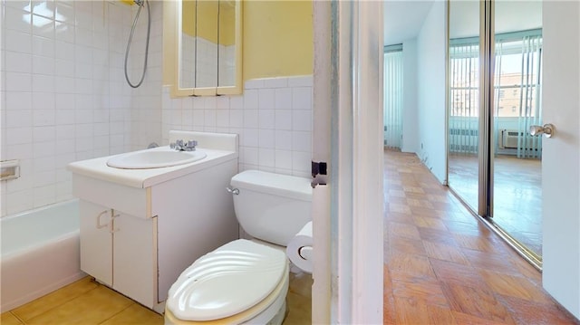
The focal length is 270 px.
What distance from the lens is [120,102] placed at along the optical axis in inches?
87.7

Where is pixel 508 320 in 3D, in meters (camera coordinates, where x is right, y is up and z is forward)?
(0.88, -0.64, 1.08)

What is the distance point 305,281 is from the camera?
148 cm

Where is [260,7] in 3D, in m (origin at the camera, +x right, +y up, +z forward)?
(-0.17, 0.87, 1.50)

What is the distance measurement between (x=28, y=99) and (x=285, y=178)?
1.77m

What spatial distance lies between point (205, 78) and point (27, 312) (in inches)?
59.4

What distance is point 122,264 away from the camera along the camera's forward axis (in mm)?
1257

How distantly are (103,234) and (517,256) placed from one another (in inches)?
88.8

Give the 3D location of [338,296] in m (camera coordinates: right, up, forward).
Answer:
(0.08, -0.22, 0.43)

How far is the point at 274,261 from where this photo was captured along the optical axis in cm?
107

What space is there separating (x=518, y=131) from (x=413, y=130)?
3638 millimetres

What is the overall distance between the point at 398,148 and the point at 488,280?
5152mm

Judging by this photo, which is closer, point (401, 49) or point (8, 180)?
point (8, 180)

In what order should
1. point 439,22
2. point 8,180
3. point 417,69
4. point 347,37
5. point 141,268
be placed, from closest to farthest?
point 347,37, point 141,268, point 8,180, point 439,22, point 417,69

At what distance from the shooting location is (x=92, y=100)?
6.79ft

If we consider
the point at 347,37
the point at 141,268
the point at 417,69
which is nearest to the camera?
the point at 347,37

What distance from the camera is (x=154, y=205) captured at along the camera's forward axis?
113 centimetres

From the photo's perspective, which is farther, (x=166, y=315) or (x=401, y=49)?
(x=401, y=49)

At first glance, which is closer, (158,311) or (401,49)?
(158,311)

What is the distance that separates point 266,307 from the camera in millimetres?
893

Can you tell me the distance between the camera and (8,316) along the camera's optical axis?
1233mm

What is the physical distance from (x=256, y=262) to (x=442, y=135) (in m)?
2.92

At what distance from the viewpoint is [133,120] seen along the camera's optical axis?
7.50ft
